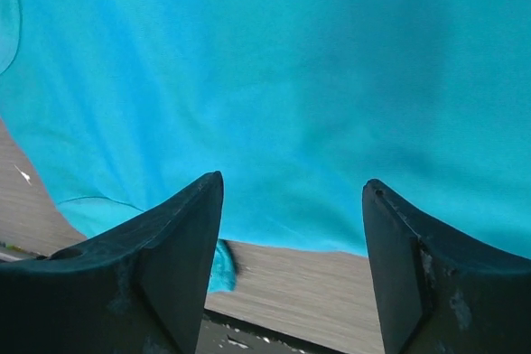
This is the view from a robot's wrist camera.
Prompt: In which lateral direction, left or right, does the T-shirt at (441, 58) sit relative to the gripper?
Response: right

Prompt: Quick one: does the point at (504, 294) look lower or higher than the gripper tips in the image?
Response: lower

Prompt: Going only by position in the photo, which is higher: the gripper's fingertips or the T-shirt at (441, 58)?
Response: the T-shirt at (441, 58)

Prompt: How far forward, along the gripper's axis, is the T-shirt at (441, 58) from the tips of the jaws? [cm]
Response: 5

